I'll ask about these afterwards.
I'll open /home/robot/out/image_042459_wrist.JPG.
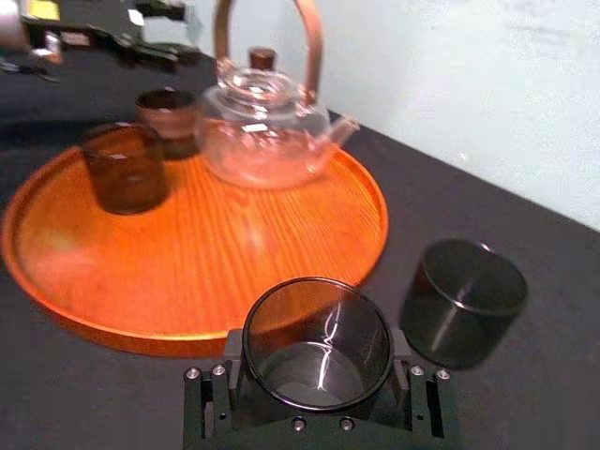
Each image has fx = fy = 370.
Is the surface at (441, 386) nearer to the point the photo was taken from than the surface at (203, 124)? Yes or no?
Yes.
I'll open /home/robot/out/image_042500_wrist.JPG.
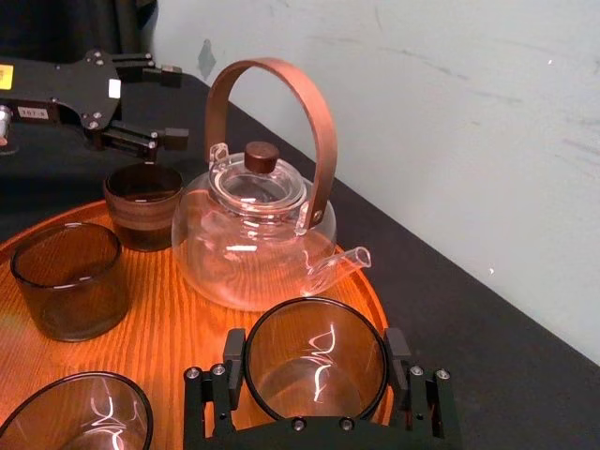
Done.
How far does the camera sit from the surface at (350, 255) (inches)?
10.4 inches.
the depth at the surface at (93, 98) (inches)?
11.2 inches.
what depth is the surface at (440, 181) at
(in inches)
16.4 inches.
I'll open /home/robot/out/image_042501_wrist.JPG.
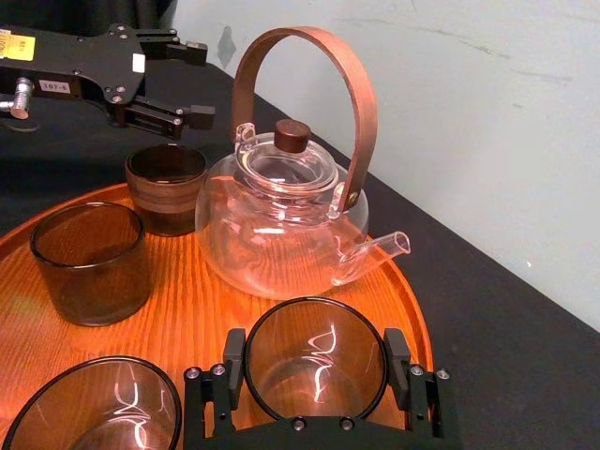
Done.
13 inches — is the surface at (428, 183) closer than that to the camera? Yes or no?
No.
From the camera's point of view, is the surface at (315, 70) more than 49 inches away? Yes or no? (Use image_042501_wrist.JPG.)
No.
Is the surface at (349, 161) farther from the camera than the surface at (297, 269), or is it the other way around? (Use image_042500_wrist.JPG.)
The surface at (349, 161).
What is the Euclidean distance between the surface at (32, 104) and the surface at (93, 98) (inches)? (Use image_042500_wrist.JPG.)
1.6 inches.
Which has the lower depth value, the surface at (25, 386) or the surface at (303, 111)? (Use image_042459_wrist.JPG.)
The surface at (25, 386).
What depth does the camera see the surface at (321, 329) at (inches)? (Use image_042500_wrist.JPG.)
7.9 inches.
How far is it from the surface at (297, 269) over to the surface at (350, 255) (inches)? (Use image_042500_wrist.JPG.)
1.8 inches.
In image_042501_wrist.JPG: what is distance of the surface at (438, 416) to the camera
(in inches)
5.6 inches.
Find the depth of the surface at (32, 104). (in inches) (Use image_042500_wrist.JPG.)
10.7 inches.
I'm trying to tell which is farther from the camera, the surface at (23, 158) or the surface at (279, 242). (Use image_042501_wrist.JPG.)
The surface at (23, 158).
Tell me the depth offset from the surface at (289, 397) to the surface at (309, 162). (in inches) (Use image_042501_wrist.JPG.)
3.1 inches.
